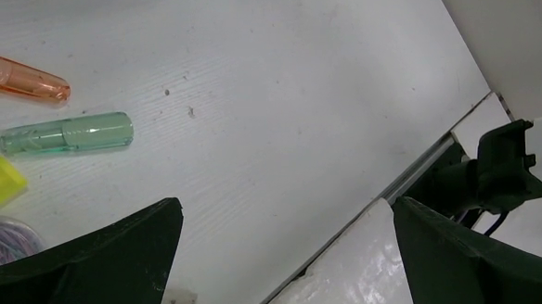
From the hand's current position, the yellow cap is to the left.
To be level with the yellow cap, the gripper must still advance 0.060 m.
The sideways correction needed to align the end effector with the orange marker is 0.192 m left.
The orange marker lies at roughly 0.258 m from the camera.
